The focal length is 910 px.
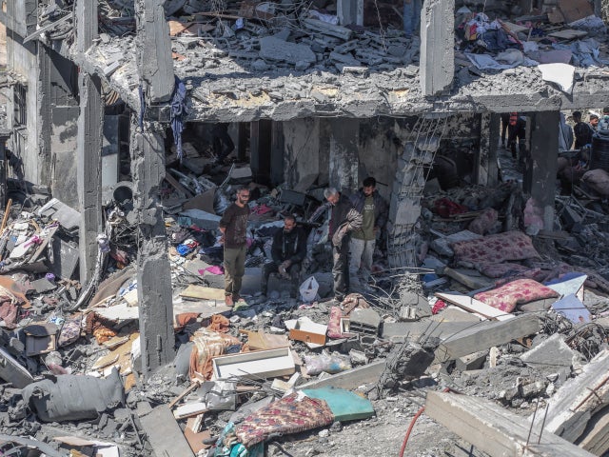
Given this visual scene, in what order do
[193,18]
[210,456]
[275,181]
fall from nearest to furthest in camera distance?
[210,456] < [193,18] < [275,181]

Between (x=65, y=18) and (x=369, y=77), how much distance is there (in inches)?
257

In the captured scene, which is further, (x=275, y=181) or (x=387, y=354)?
(x=275, y=181)

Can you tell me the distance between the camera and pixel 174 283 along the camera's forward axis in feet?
47.9

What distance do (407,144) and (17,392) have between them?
21.0 feet

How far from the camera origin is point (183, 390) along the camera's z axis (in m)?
11.4

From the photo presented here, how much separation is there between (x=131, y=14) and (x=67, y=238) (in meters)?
4.23

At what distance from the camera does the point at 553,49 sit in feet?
48.5

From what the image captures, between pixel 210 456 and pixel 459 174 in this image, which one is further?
pixel 459 174

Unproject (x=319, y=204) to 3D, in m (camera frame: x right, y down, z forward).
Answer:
(0.27, -0.44, 16.53)

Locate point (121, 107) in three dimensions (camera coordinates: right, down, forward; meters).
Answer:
(-4.15, -2.75, 20.72)

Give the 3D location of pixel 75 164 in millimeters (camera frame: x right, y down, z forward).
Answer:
(-4823, -1354, 19266)

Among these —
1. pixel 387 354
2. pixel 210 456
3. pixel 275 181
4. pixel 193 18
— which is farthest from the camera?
pixel 275 181

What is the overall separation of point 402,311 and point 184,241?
15.8 ft

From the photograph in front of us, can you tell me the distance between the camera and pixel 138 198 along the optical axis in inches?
454

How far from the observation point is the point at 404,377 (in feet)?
36.3

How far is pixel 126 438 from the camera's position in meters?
10.9

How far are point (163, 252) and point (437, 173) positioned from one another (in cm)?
839

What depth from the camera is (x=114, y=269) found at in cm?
1566

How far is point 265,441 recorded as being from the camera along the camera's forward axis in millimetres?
9922

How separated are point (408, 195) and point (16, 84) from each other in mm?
11719

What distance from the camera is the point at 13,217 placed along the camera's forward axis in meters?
18.2

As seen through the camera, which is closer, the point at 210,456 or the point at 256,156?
the point at 210,456
